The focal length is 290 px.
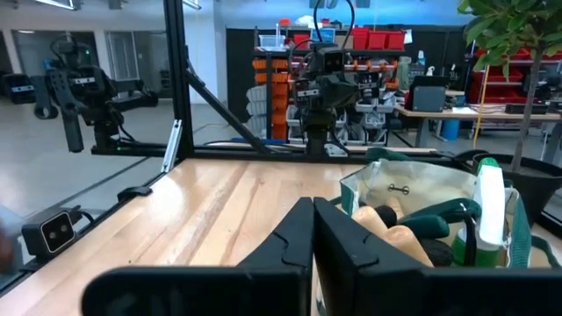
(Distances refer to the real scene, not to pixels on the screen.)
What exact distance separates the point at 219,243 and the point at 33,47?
216.69 inches

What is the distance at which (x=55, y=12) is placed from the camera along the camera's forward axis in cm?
415.7

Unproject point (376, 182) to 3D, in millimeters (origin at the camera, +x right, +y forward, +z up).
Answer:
(106, 324, -25)

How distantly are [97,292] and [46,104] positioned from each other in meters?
0.81

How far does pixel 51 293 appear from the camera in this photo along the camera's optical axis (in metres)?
0.32

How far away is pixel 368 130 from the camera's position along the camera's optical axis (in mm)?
2308

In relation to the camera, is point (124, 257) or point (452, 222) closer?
point (452, 222)

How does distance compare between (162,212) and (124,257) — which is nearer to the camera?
(124,257)

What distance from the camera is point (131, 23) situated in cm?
432.8

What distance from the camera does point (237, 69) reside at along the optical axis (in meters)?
3.65

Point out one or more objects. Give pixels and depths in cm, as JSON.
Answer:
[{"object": "green-topped bottle", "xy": [487, 197], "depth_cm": 21.2}]

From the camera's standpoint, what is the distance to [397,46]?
7.236ft

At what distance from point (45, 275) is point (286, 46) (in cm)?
259.7

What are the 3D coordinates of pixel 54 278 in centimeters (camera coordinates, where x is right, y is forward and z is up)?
(-27.5, 34.0, -14.3)

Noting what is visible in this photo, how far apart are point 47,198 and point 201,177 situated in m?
2.35

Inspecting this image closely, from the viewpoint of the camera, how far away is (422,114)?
2105 mm

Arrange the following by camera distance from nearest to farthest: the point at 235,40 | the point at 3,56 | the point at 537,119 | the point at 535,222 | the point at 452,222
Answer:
the point at 452,222 → the point at 535,222 → the point at 537,119 → the point at 235,40 → the point at 3,56

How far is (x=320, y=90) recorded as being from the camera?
1.859 ft
